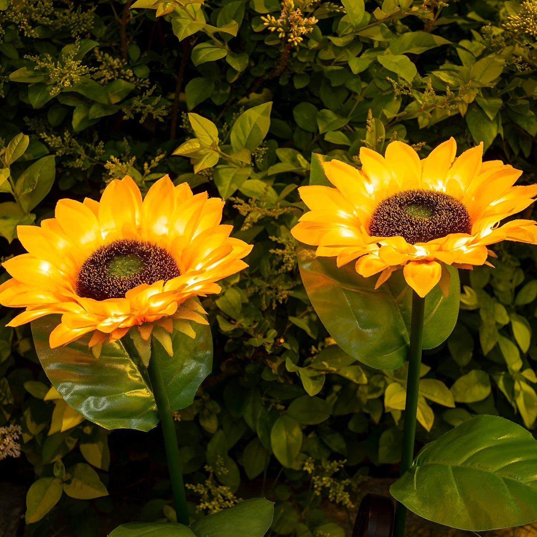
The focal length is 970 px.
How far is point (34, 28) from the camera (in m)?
0.755
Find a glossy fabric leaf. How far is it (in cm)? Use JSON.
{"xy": [122, 374], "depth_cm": 63.9}
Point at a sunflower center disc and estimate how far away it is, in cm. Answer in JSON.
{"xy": [123, 269], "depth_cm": 58.3}
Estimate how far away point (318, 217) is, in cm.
58.5
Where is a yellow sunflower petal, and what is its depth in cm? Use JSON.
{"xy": [78, 227], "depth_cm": 60.6}
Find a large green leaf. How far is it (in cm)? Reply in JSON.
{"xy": [371, 306], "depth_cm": 63.9}
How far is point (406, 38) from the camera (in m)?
0.748
